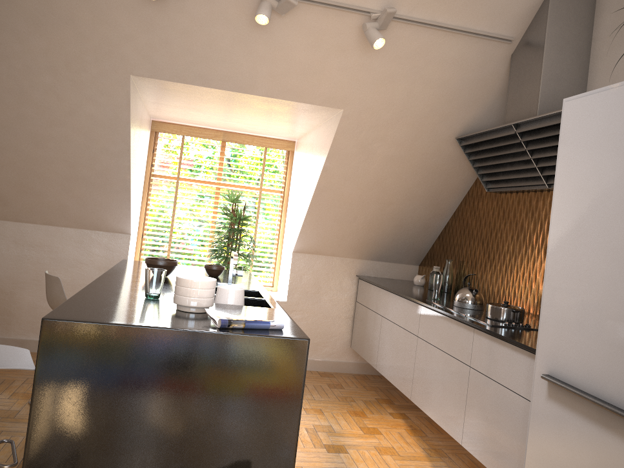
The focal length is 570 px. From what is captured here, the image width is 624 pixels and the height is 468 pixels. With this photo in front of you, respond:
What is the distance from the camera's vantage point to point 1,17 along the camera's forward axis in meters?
3.34

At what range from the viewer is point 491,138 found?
12.4 feet

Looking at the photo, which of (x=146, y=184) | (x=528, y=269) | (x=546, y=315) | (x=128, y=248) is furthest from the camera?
(x=146, y=184)

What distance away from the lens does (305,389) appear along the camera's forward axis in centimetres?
479

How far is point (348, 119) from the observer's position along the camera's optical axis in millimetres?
4065

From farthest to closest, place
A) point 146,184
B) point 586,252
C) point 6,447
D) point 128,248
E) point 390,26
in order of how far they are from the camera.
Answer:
point 146,184 > point 128,248 > point 390,26 > point 6,447 > point 586,252

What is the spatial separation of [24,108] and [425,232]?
11.1ft

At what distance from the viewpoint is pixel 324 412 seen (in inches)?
168

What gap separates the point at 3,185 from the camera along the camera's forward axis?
4483 millimetres

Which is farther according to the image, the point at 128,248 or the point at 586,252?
the point at 128,248

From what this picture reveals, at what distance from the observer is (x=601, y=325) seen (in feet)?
6.52

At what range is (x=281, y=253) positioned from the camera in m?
5.93

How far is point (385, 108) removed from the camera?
4004 mm

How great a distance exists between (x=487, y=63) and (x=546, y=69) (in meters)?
0.48

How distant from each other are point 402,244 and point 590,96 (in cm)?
323

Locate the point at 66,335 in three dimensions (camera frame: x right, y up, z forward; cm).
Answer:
(-89, -37, 210)

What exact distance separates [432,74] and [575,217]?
1.90 metres

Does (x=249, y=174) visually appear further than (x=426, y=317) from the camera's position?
Yes

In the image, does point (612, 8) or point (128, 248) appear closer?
point (612, 8)

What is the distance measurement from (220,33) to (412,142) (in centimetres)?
164

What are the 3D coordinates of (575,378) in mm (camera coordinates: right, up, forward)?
(950, -521, 2093)

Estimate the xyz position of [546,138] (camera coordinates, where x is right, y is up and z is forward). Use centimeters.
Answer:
(146, 60, 355)

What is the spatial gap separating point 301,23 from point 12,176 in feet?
8.50
